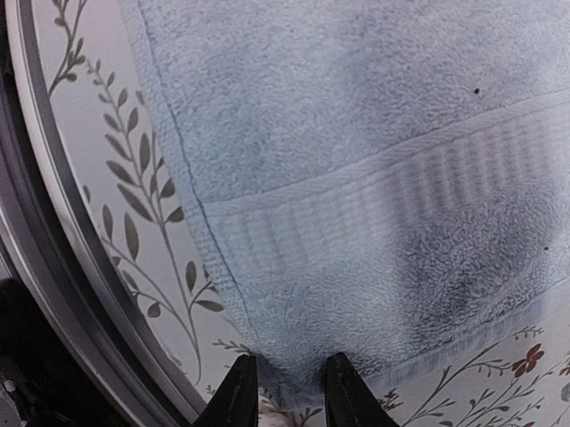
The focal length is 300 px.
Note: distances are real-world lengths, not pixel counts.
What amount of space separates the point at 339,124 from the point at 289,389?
0.091 metres

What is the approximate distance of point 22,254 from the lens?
9.0 centimetres

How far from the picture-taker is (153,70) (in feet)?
0.219

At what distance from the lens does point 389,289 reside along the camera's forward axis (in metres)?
0.084

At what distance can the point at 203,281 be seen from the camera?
86 mm

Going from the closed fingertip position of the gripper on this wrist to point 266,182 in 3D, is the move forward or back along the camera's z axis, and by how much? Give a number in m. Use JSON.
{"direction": "back", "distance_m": 0.019}

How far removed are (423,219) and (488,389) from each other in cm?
9.8

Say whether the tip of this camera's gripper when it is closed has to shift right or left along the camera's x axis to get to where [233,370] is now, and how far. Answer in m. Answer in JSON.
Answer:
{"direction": "left", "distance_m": 0.017}

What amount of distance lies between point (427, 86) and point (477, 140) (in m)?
0.021

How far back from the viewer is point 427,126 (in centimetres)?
6.9

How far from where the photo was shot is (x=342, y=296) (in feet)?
0.278

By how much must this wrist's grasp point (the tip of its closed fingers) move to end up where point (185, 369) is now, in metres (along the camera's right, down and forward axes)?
(-0.039, 0.007, 0.006)

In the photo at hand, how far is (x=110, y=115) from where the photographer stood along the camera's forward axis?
0.071 m

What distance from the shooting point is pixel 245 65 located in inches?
2.58

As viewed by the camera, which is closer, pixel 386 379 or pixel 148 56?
pixel 148 56

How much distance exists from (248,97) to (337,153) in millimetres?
25

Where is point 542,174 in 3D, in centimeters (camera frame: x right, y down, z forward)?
(8.0, -1.2, 7.1)

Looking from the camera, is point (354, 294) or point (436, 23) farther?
point (354, 294)

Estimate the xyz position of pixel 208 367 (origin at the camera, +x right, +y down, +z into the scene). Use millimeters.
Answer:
(-28, 57, 98)

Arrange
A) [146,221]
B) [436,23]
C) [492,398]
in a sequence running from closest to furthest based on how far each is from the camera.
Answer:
1. [436,23]
2. [146,221]
3. [492,398]

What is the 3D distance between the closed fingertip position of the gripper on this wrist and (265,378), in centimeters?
1.1

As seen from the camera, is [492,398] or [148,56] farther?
[492,398]

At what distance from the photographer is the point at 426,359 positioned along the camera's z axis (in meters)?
0.093

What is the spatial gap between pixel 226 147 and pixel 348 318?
6.1 centimetres

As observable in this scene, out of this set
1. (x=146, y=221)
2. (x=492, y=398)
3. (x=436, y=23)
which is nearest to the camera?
(x=436, y=23)

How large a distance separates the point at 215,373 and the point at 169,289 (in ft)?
0.126

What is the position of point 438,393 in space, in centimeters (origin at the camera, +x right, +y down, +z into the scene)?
(6.3, 7.6, 10.0)
